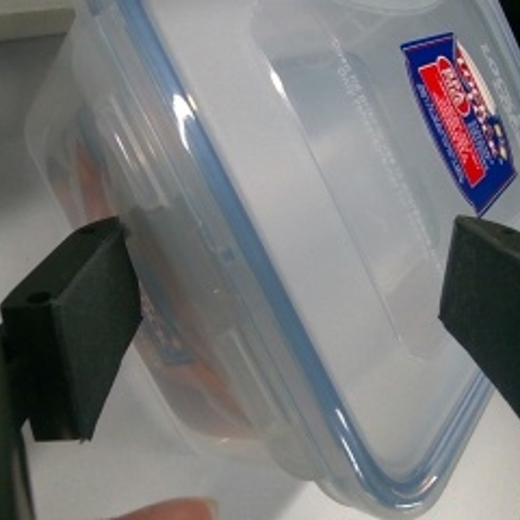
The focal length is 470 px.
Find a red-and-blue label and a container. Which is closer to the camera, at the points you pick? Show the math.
Red-and-blue label: pixel (449, 89), depth ≈ 12.6 cm
Container: pixel (289, 128), depth ≈ 8.0 cm
Comparison: 8.0 < 12.6
Closer: container
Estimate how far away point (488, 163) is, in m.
0.135
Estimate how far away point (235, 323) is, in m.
0.075
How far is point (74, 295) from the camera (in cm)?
6.8
